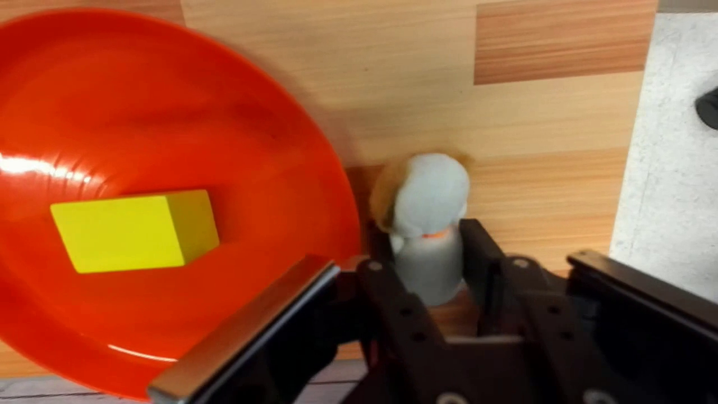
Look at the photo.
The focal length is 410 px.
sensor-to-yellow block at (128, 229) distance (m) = 0.148
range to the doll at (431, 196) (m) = 0.157
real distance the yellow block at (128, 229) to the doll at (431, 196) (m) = 0.111
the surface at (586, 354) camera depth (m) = 0.083
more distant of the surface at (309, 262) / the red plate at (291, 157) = red plate at (291, 157)
